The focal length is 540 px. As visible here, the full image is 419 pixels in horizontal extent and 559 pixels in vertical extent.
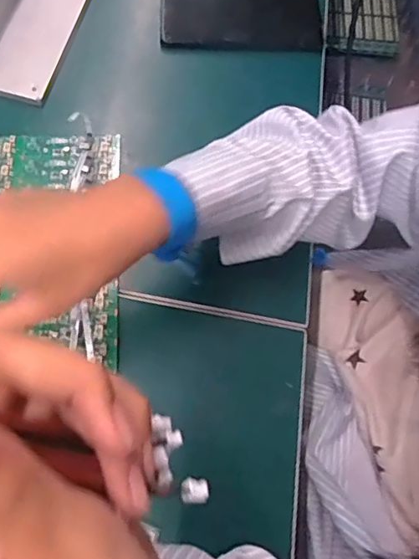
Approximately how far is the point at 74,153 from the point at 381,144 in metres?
0.241

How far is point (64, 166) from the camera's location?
436 millimetres

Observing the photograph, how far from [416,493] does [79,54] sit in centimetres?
45.8

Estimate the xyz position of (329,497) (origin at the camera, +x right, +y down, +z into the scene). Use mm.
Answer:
(79, 145, 423)

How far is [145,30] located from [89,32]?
0.174 feet

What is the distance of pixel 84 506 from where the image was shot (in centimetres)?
14.2

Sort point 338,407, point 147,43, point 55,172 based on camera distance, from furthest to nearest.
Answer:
point 338,407, point 147,43, point 55,172

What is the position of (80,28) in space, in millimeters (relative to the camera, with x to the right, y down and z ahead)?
(-122, -239, 471)

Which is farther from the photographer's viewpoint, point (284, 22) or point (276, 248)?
point (284, 22)

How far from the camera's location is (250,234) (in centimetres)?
37.6

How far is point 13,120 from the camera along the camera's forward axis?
1.500 ft

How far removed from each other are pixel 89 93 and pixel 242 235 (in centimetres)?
21.2

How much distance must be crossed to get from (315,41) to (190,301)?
0.889ft

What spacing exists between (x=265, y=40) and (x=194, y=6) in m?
0.075

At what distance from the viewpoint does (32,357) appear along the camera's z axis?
5.79 inches

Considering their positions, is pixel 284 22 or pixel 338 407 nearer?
pixel 284 22

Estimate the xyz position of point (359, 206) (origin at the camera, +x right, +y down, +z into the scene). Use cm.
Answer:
(10.0, -5.3, 38.1)

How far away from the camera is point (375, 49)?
0.921 meters

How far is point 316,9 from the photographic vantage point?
0.496m

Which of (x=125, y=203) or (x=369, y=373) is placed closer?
(x=125, y=203)

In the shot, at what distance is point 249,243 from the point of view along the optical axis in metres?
0.378

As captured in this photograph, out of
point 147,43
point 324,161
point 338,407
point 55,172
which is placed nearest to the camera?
point 324,161

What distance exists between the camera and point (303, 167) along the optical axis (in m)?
0.348
